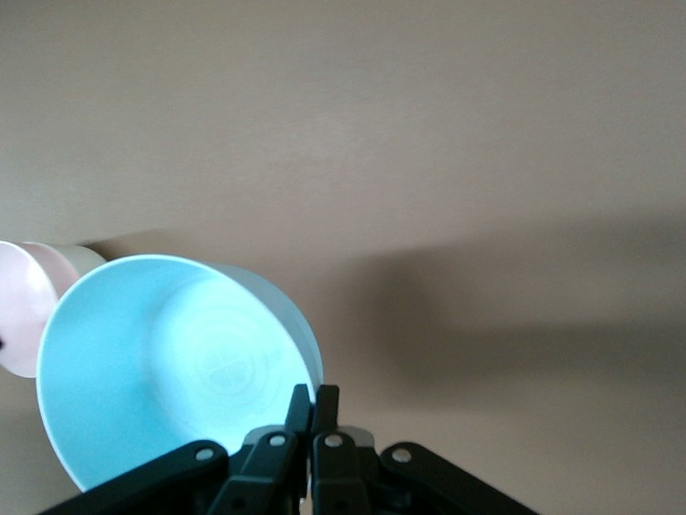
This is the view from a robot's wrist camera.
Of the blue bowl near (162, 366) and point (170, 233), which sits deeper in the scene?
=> point (170, 233)
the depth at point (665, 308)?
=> 0.250 metres
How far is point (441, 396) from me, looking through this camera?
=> 0.308 metres
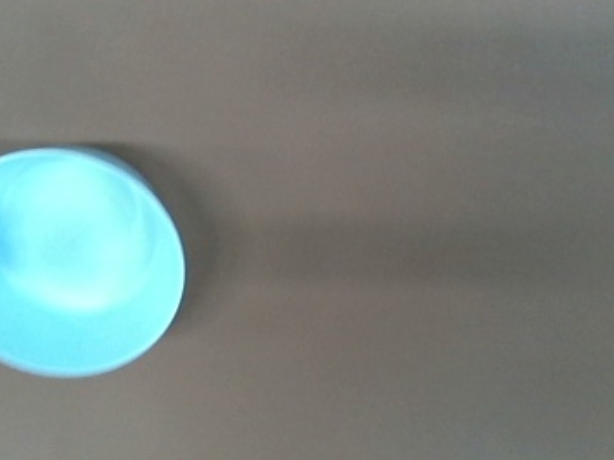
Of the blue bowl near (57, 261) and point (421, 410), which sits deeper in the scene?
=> point (421, 410)
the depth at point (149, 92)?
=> 0.324 metres
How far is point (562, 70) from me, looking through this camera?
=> 0.343 metres
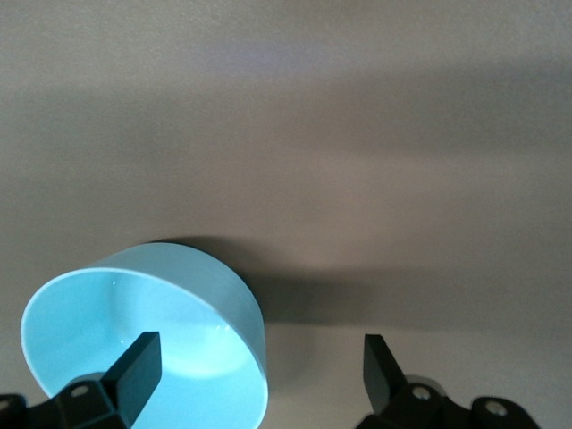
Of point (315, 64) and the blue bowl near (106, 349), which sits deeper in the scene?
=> the blue bowl near (106, 349)
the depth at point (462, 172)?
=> 0.147 metres
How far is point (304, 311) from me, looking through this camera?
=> 0.189 metres
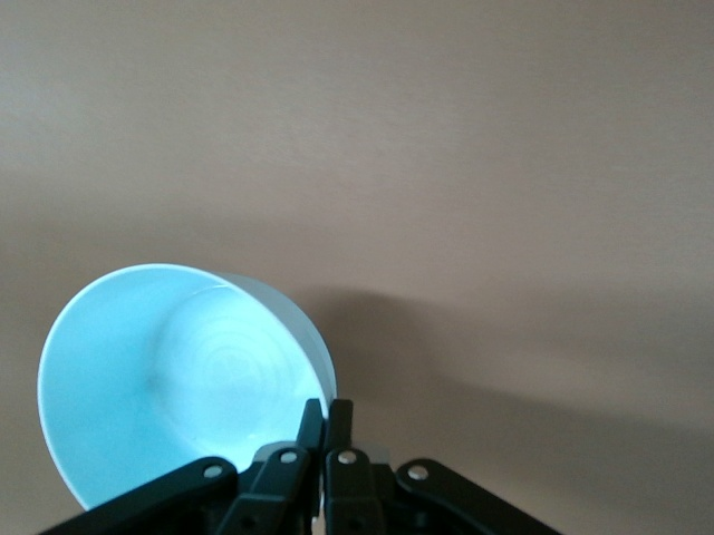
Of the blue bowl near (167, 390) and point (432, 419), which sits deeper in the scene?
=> point (432, 419)
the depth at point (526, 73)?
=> 0.210 metres
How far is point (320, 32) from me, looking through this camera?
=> 0.239 metres
